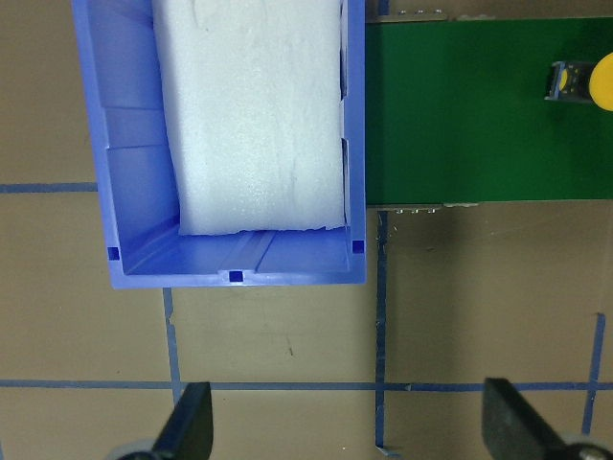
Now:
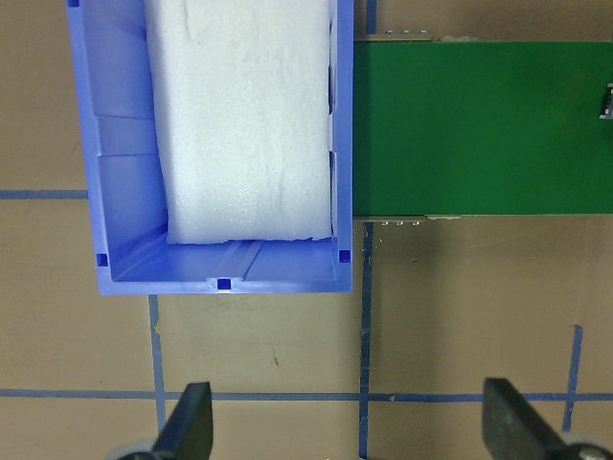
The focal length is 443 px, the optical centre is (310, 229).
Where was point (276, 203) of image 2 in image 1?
[288, 192]
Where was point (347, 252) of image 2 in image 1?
[360, 242]
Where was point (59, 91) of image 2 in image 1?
[68, 83]
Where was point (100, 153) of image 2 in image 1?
[108, 146]
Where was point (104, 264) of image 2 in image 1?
[116, 257]
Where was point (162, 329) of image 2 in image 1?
[176, 320]
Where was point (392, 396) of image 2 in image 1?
[408, 385]
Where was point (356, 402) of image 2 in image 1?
[372, 392]
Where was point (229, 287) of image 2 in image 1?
[241, 279]
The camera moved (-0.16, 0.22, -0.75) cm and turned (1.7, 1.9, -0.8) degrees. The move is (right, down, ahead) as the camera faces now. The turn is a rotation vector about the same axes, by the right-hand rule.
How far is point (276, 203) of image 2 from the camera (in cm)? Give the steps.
In image 1: (288, 192)
Lens distortion: small
With the camera's turn undone = (288, 192) rotated by (-1.7, -1.9, 0.8) degrees = (274, 205)
Parallax in x = 274 - 276 = -2 px, too small to triangulate
Estimated depth ≈ 42.6 cm
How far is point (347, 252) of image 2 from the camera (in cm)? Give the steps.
In image 1: (360, 242)
Lens distortion: small
With the camera's turn undone = (360, 242) rotated by (-1.7, -1.9, 0.8) degrees = (345, 256)
Parallax in y = 256 - 252 = 4 px, too small to triangulate
Estimated depth ≈ 33.5 cm
